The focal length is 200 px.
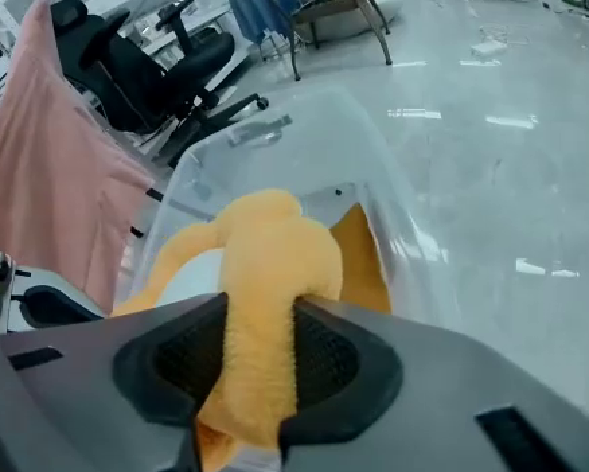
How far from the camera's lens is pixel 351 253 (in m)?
0.37

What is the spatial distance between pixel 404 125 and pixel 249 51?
5.549ft

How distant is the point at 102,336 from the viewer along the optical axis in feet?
0.15

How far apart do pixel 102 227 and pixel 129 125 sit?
1.661 feet

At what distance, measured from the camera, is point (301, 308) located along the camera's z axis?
0.325 ft

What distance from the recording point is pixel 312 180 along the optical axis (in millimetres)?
599

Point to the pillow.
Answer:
(265, 244)

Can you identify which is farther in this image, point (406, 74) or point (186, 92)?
point (406, 74)

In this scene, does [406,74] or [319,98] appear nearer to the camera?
[319,98]

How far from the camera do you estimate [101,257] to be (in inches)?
13.00

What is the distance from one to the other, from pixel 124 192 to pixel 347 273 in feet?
1.68

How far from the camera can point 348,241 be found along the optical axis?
0.38 meters

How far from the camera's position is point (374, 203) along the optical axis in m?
0.33

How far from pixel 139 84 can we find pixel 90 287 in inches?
24.56

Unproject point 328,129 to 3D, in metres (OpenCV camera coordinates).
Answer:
(0.087, -0.244, 0.433)

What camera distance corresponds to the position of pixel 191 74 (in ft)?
1.39

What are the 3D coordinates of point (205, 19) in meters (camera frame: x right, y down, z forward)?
(-0.632, -1.630, 0.889)

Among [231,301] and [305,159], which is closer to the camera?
[231,301]
